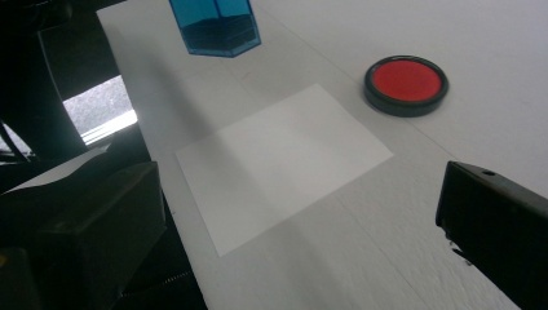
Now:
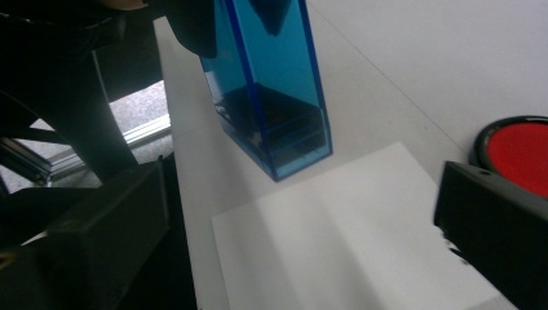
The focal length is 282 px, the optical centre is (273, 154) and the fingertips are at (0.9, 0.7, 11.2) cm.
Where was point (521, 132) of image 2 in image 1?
[392, 67]
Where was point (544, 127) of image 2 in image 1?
[407, 62]
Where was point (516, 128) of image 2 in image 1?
[389, 65]
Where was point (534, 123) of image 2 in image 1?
[400, 60]
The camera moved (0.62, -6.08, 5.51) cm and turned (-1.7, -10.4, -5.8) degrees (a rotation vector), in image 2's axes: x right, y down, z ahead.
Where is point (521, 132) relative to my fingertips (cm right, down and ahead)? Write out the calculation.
Match in image 1: (392, 67)
Lens distortion: small
Corrected for the turn = (392, 67) rotated by (1.7, 10.4, 5.8) degrees = (470, 65)
Shift in y = 65 - 132 = -67 px
Pixels from centre = 65 - 154 = -89 px
Depth = (focal length × move down - pixels from centre × move ahead) / shift = (282 × (-6.08) - (-89) × 5.51) / (-67) = (-1714.56 - (-490.39)) / (-67) = -1224.17 / (-67) = 18.3 cm
Right of the camera ≈ 16.3 cm
Down from the camera ≈ -1.4 cm
Offset = (right, down, depth) - fingertips = (16.3, -1.4, 18.3) - (0.9, 0.7, 11.2) = (15.4, -2.1, 7.1) cm
If I closed now, would that point be between the fingertips? no
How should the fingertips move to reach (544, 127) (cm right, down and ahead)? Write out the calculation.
Match in image 1: (407, 62)
Lens distortion: small
Corrected for the turn = (407, 62) rotated by (1.7, 10.4, 5.8) degrees = (489, 60)
Shift in y = 60 - 127 = -67 px
Pixels from centre = 60 - 154 = -94 px
Depth = (focal length × move down - pixels from centre × move ahead) / shift = (282 × (-6.08) - (-94) × 5.51) / (-67) = (-1714.56 - (-517.94)) / (-67) = -1196.62 / (-67) = 17.9 cm
Right of the camera ≈ 17.4 cm
Down from the camera ≈ -1.7 cm
Offset = (right, down, depth) - fingertips = (17.4, -1.7, 17.9) - (0.9, 0.7, 11.2) = (16.5, -2.4, 6.7) cm
If I closed now, would that point be between the fingertips? no
